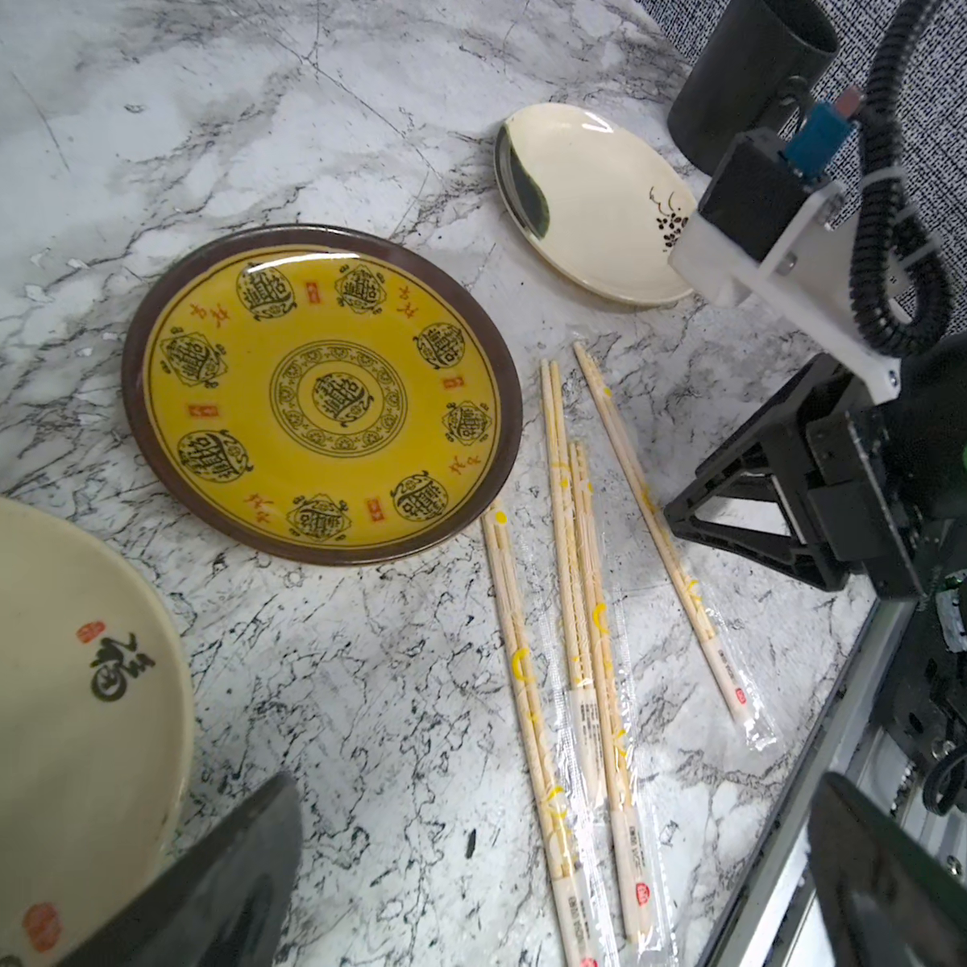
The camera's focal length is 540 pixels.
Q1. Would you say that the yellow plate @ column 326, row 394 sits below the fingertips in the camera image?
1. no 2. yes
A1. 1

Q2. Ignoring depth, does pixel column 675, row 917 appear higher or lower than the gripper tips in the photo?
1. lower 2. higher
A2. 1

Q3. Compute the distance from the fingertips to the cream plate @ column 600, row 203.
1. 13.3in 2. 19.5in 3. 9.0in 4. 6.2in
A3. 1

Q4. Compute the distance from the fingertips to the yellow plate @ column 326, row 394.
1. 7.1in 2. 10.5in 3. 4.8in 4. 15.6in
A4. 1

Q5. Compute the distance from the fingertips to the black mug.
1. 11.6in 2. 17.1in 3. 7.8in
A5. 2

